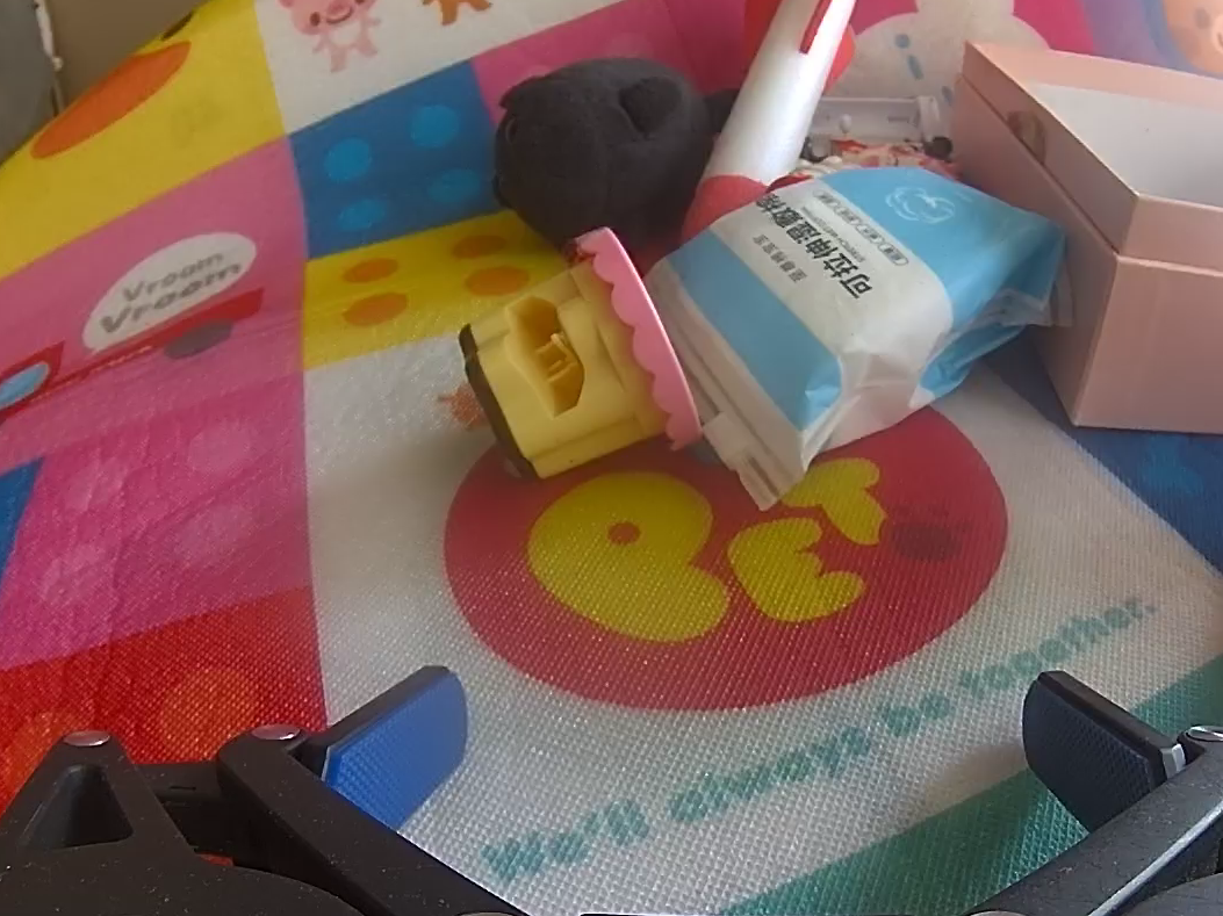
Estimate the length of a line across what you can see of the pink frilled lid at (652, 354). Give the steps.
True span ≈ 5.2 cm
Endpoints: (590, 231), (695, 438)
Span in pixels = √((695 − 590)² + (438 − 231)²) = 232 px
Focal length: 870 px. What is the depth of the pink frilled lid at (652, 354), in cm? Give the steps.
Distance = focal length × true span / span in pixels = 870 × 5.2 / 232 = 19.5 cm
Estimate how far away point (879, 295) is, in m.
0.202
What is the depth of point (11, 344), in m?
0.300
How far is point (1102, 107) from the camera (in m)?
0.356
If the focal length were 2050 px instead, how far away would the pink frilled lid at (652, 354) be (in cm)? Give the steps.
Distance = focal length × true span / span in pixels = 2050 × 5.2 / 232 = 45.9 cm
